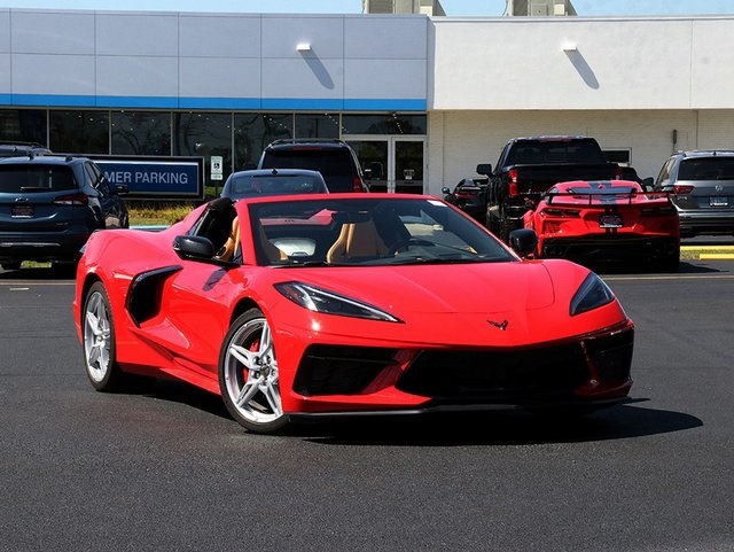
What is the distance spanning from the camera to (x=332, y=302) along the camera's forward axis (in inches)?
253

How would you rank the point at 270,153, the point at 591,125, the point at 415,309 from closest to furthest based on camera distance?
the point at 415,309 → the point at 270,153 → the point at 591,125

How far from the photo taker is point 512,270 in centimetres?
712

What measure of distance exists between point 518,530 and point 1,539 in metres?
1.84

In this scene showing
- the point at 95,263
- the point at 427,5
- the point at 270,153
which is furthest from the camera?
the point at 427,5

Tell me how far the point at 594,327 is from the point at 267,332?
1586 mm

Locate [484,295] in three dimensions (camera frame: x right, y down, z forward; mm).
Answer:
(572, 95, 6617)

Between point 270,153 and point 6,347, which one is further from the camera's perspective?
point 270,153

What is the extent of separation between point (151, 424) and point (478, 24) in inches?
1330

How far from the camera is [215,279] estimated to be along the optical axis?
7383mm

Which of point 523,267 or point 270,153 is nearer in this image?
point 523,267

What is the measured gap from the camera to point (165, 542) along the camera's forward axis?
4762 millimetres

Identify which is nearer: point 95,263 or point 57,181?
point 95,263

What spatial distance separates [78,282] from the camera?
899 cm

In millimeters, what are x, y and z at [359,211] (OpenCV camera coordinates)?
(-42, -365, 7734)

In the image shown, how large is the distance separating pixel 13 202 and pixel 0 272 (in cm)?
185

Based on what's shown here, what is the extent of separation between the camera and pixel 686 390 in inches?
323

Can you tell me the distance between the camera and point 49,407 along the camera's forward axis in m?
7.77

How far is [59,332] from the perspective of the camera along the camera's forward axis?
1183cm

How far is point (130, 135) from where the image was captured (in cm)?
4075

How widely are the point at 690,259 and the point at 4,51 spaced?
24.9m

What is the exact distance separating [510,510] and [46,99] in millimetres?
36262

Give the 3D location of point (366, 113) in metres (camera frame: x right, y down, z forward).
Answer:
(-0.02, -4.90, 40.91)
